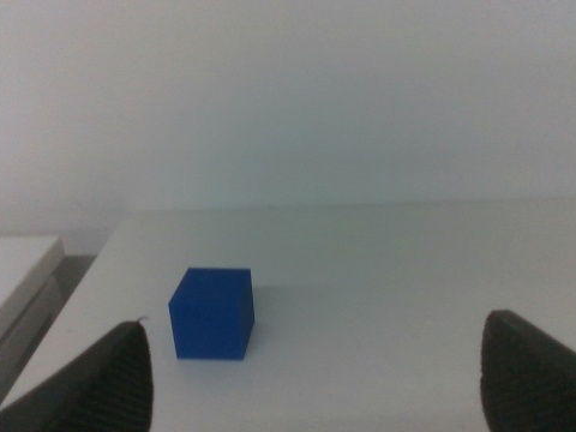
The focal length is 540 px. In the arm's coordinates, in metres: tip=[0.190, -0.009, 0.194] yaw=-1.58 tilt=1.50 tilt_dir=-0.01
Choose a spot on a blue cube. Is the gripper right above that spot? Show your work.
Blue cube: pixel (210, 313)
Going straight down, the gripper lands: below the image
Gap right in the image ≈ -0.068 m
Gap up in the image ≈ 0.225 m
Image right, in the arm's axes = (cos(yaw), sin(yaw)) = (cos(-1.58), sin(-1.58)) = (-0.009, -1.000)
Image up, in the arm's axes = (-sin(yaw), cos(yaw)) = (1.000, -0.009)
Move = gap right · image right + gap up · image up = -0.068 · (-0.009, -1.000) + 0.225 · (1.000, -0.009) = (0.226, 0.066) m
Goal = tip + move = (0.190, -0.009) + (0.226, 0.066) = (0.416, 0.057) m
Length of the move = √(0.226² + 0.066²) = 0.235 m
Lined up (within 0.02 m)? 0.235 ≥ 0.02, so no
